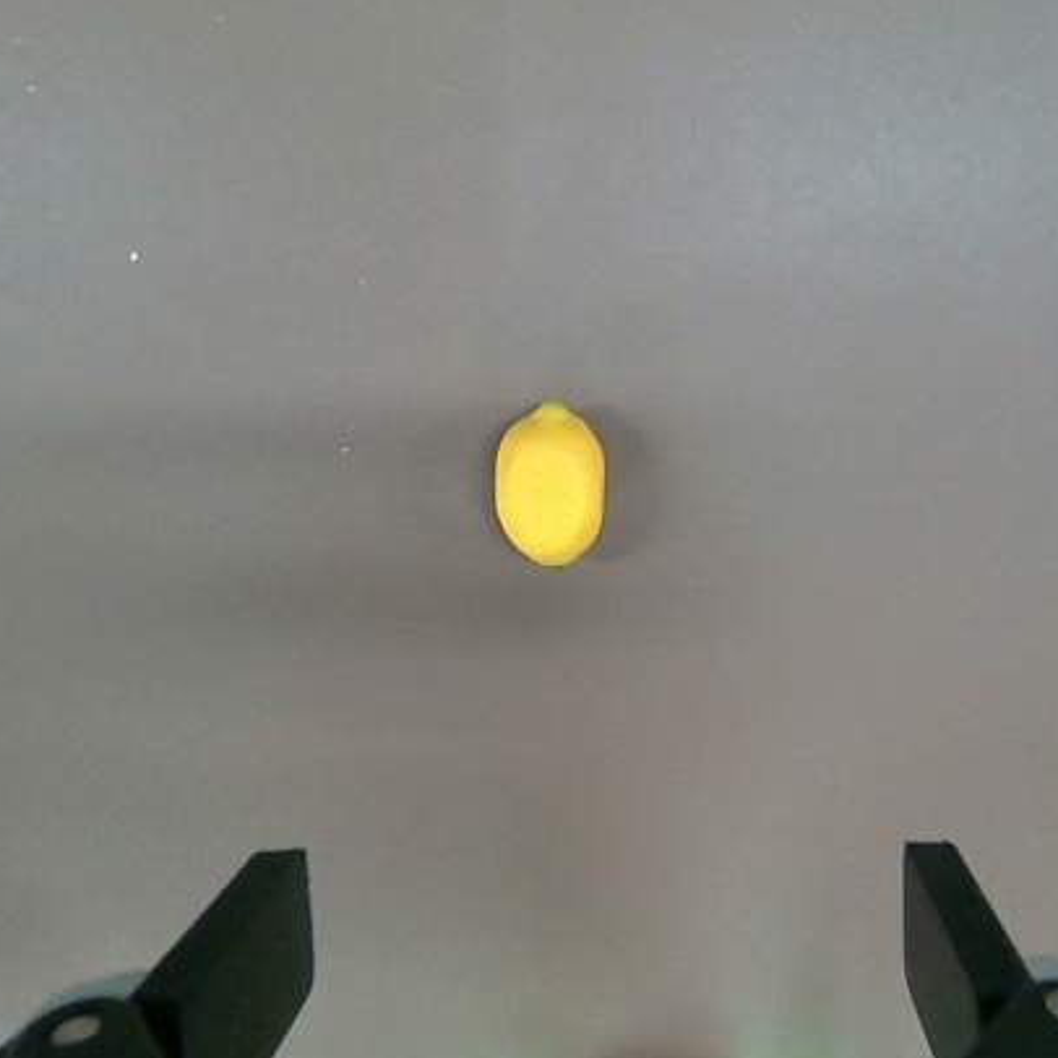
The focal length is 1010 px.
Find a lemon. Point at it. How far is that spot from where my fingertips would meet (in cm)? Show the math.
Where the fingertips would meet: at (607, 863), depth: about 16.4 cm
Lemon: at (548, 472), depth: about 54.0 cm
Forward = object depth - fingertip depth = 54.0 - 16.4 = 37.6 cm
Right of the fingertips: about -5.6 cm
Down from the fingertips: about -7.2 cm
Total distance = sqrt(forward^2 + right^2 + down^2) = sqrt(37.6^2 + (-5.6)^2 + (-7.2)^2) = 38.7 cm
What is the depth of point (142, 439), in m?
0.60
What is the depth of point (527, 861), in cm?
65.2
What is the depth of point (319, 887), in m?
0.66
